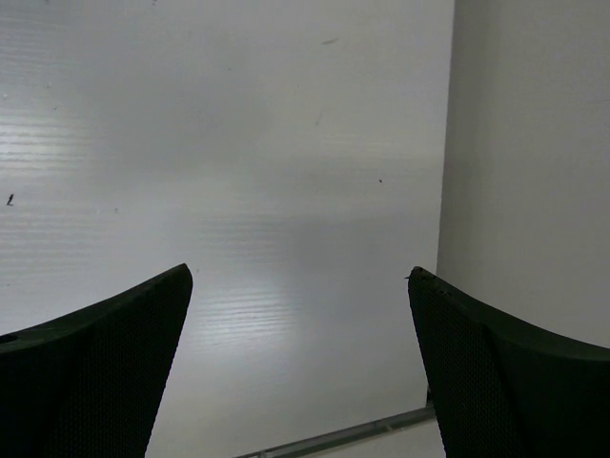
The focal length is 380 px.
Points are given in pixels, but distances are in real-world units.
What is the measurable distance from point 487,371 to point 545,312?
23.1cm

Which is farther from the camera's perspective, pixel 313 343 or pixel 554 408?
pixel 313 343

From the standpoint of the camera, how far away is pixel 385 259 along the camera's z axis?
31.9 centimetres

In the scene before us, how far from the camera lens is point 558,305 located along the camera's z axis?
0.261 m

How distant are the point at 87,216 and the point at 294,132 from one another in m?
0.148

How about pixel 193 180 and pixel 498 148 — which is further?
pixel 498 148

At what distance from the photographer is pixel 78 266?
0.765ft

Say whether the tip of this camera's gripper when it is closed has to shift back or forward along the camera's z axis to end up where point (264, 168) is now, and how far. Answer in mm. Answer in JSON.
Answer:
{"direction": "forward", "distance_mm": 120}

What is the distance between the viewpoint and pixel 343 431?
32.8 cm

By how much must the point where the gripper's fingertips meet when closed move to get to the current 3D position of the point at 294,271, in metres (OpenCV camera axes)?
(-0.008, 0.016, 0.140)

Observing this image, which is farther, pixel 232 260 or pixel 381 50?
pixel 381 50

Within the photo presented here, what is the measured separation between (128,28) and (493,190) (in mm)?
290

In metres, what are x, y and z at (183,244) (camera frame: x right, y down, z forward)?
(-0.089, 0.013, 0.256)

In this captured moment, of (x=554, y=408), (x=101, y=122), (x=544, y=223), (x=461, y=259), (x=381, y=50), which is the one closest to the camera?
(x=554, y=408)

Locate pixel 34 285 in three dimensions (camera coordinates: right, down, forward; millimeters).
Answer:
(-170, 36, 226)

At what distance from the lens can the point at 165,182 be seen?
0.807 ft

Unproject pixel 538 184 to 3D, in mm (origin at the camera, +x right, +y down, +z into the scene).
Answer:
(165, -30, 271)

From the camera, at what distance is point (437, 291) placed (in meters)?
0.116

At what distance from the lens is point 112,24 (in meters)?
0.222

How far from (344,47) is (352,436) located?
0.325 metres

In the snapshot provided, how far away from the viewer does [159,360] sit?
119 millimetres

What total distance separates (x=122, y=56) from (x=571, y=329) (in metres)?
0.342

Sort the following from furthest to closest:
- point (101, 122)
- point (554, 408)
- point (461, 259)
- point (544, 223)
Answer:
point (461, 259), point (544, 223), point (101, 122), point (554, 408)

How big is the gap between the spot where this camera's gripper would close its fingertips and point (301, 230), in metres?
0.139

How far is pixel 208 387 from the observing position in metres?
0.276

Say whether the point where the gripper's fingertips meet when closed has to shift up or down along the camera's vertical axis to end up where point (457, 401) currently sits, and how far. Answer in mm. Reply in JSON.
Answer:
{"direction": "down", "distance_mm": 28}

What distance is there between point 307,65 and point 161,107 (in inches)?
4.19
